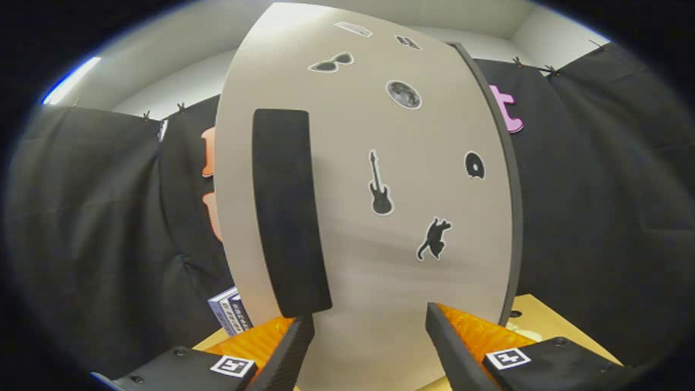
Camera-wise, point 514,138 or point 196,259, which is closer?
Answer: Point 514,138.
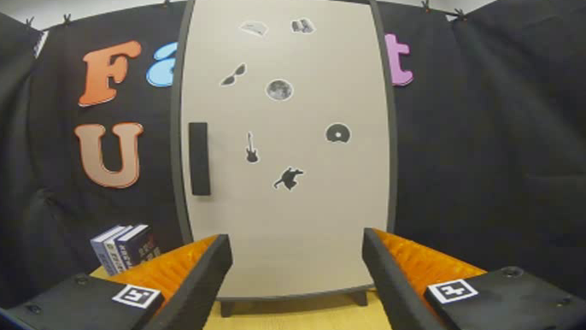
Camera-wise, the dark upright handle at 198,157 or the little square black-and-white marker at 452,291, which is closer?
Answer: The little square black-and-white marker.
